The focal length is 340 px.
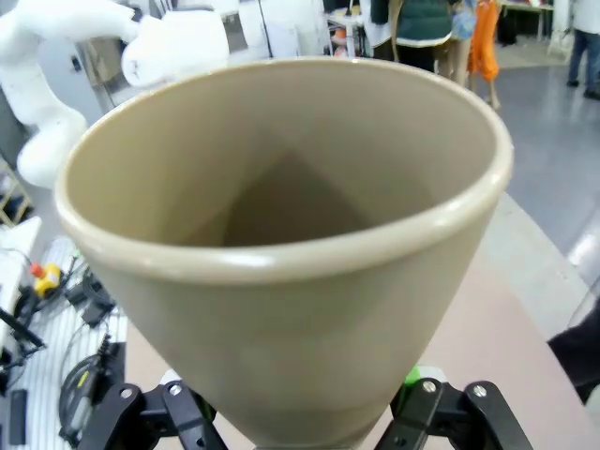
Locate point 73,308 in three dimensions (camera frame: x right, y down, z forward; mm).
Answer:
(-600, 190, 738)

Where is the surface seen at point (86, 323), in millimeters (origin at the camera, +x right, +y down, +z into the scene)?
(-527, 214, 697)

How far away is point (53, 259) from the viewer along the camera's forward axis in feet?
2.870

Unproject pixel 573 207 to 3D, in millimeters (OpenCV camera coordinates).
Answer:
(1638, -174, 1572)

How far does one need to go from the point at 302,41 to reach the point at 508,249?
131.79 inches

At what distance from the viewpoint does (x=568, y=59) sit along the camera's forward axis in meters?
3.084

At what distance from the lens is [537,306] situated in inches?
48.93

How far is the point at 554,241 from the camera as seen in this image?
1.448m

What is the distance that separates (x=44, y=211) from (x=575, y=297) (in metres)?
3.977

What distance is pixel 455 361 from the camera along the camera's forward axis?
1.268ft

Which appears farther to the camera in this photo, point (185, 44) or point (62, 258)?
point (62, 258)

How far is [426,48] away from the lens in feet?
5.165

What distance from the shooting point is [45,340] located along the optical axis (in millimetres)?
680

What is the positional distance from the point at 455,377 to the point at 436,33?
173.1cm

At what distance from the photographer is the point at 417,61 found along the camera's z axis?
164.1 centimetres

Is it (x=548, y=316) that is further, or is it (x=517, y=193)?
(x=517, y=193)

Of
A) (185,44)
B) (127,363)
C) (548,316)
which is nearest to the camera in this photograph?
(185,44)

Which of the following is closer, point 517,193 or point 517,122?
point 517,193

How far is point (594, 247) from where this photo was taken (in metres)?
1.361

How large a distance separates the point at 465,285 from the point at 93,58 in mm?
3940

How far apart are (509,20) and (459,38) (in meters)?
3.007

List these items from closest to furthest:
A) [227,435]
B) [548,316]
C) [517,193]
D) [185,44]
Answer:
[227,435] → [185,44] → [548,316] → [517,193]

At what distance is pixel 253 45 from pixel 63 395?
151.83 inches
